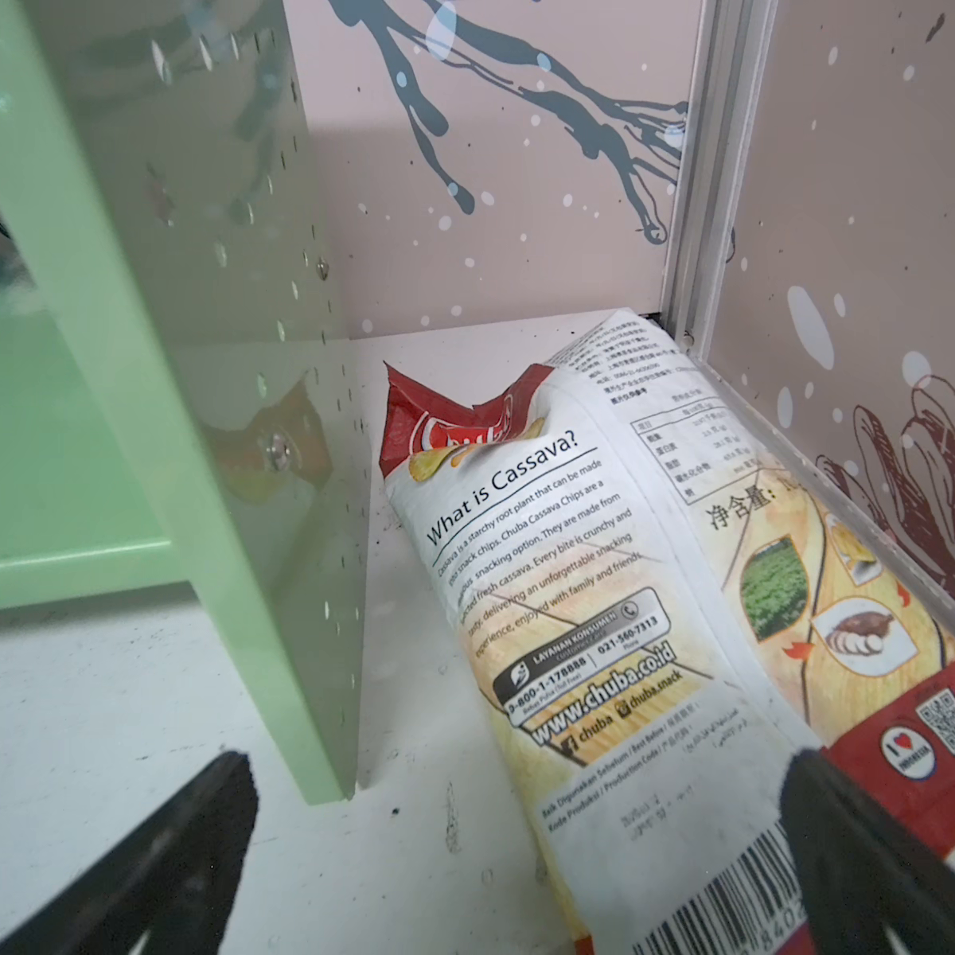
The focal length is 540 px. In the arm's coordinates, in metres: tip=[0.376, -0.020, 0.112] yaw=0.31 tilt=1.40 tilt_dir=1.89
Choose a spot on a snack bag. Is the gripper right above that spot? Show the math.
Snack bag: pixel (627, 579)
Spot straight below the gripper: below the image
Error right in the image: about 0.039 m
Error up in the image: about 0.085 m
Image right, in the arm's axes = (cos(yaw), sin(yaw)) = (cos(0.31), sin(0.31)) = (0.952, 0.305)
Image up, in the arm's axes = (-sin(yaw), cos(yaw)) = (-0.305, 0.952)
Move = error right * image right + error up * image up = 0.039 * (0.952, 0.305) + 0.085 * (-0.305, 0.952) = (0.011, 0.093) m
Goal = tip + move = (0.376, -0.020) + (0.011, 0.093) = (0.387, 0.073) m
Length of the move = sqrt(0.011^2 + 0.093^2) = 0.094 m
Lined up (within 0.02 m)? 0.094 >= 0.02, so no
